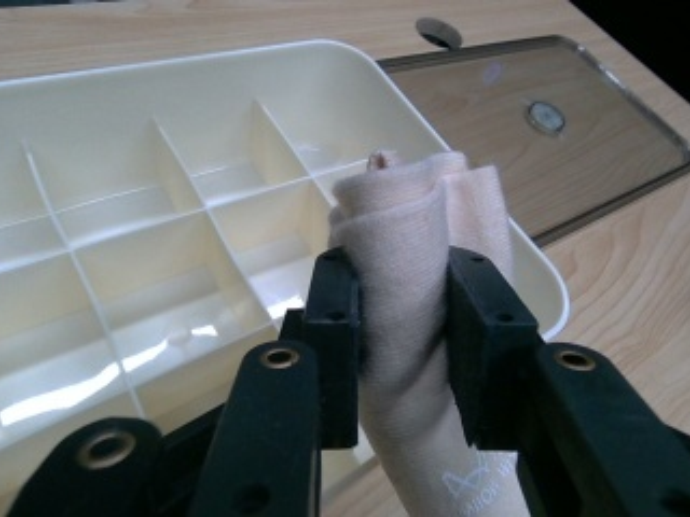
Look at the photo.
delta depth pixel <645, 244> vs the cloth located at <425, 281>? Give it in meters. 0.272 metres
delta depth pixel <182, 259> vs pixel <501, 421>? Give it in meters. 0.156 metres
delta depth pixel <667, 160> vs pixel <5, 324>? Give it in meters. 0.240 metres
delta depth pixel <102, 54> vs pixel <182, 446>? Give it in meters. 0.252 metres
